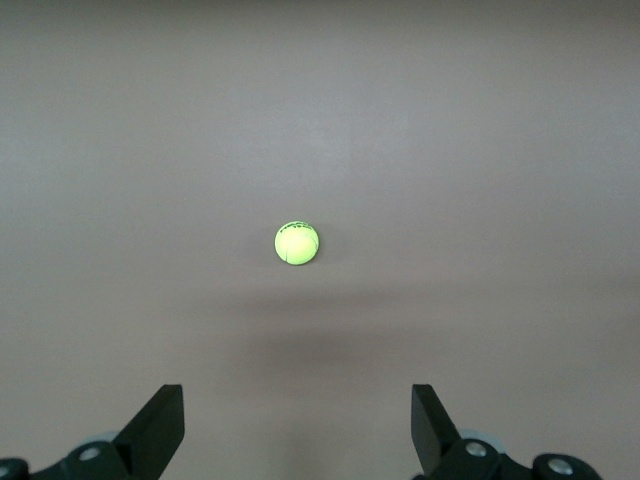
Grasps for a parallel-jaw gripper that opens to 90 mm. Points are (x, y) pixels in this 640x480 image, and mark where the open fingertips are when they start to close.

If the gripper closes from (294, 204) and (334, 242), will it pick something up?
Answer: No

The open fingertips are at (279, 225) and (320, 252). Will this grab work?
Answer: Yes

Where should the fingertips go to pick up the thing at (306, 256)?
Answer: [[276, 223], [318, 260]]

